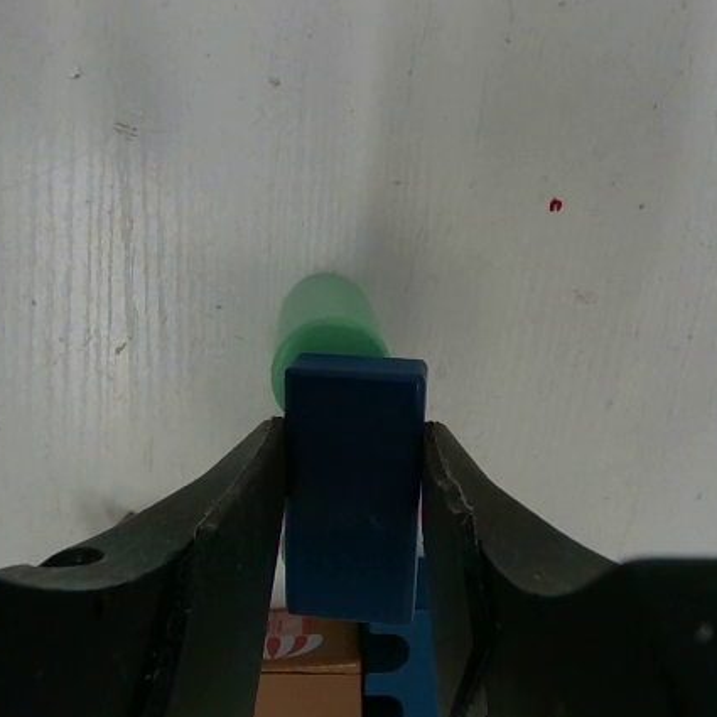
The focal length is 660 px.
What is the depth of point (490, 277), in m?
0.21
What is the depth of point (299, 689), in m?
0.22
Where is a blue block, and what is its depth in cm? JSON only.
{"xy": [355, 409], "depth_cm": 13.7}
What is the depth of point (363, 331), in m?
0.15
